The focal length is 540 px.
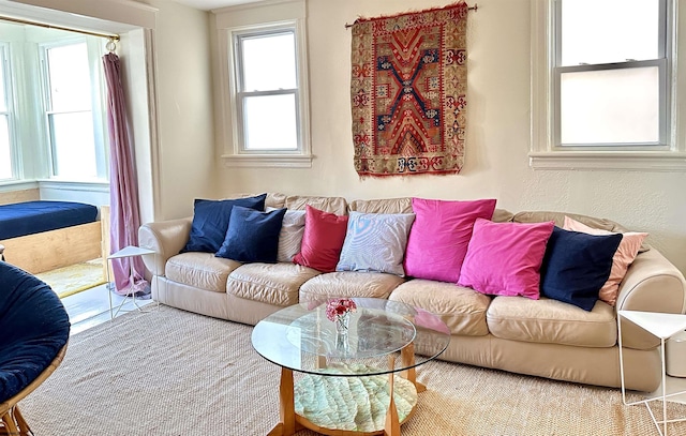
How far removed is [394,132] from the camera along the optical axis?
401cm

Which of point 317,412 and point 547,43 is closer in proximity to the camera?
point 317,412

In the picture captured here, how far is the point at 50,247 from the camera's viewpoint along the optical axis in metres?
4.96

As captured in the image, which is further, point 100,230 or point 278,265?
point 100,230

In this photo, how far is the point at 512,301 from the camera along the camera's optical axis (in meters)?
2.78

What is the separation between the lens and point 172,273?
3861 mm

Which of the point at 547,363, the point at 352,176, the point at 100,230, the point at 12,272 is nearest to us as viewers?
the point at 12,272

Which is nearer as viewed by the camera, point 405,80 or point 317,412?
point 317,412

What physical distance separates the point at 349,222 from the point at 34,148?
149 inches

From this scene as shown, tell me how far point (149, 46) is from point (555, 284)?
3382mm

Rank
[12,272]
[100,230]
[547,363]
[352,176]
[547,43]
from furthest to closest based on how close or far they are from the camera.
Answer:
[100,230]
[352,176]
[547,43]
[547,363]
[12,272]

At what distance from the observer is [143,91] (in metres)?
4.21

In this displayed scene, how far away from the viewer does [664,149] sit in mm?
3262

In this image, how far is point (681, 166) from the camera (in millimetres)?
3180

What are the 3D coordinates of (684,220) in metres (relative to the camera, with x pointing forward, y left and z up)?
(3.23, -2.05, -0.01)

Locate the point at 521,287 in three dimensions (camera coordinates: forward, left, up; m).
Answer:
(2.83, -0.94, -0.37)

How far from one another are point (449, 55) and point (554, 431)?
8.22 feet

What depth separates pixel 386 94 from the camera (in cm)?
400

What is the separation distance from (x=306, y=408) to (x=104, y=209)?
139 inches

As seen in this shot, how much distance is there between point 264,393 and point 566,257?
168 centimetres

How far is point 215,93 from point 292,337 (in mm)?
3062

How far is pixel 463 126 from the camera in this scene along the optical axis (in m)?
3.76

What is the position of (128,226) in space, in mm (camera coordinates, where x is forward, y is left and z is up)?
(4316, 1721, -69)
